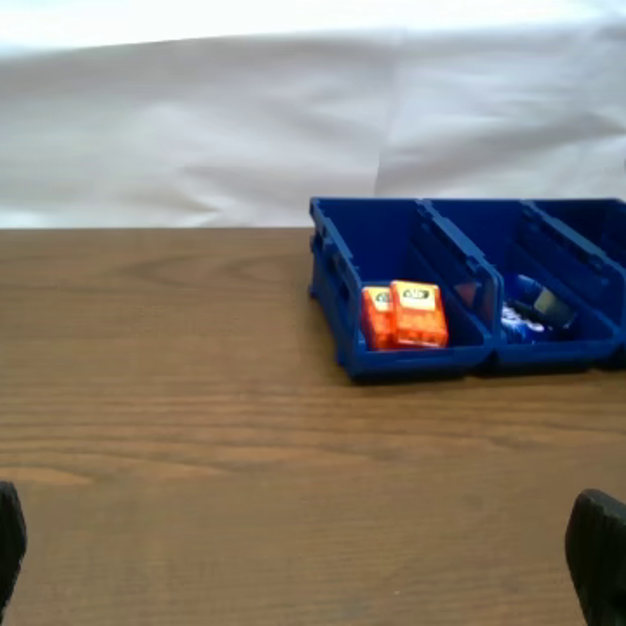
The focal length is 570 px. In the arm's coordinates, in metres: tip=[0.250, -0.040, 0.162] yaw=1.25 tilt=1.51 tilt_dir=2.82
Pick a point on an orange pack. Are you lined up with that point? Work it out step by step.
Orange pack: at (418, 298)
Spot straight below the gripper: below the image
Error right in the image ≈ 0.085 m
Error up in the image ≈ 0.297 m
Image right, in the arm's axes = (cos(yaw), sin(yaw)) = (cos(1.25), sin(1.25)) = (0.315, 0.949)
Image up, in the arm's axes = (-sin(yaw), cos(yaw)) = (-0.949, 0.315)
Move = error right · image right + error up · image up = 0.085 · (0.315, 0.949) + 0.297 · (-0.949, 0.315) = (-0.255, 0.174) m
New position = tip + move = (0.250, -0.040) + (-0.255, 0.174) = (-0.005, 0.134) m
Distance to move = √((-0.255)² + 0.174²) = 0.309 m
Lined up (within 0.02 m)? 0.309 ≥ 0.02, so no
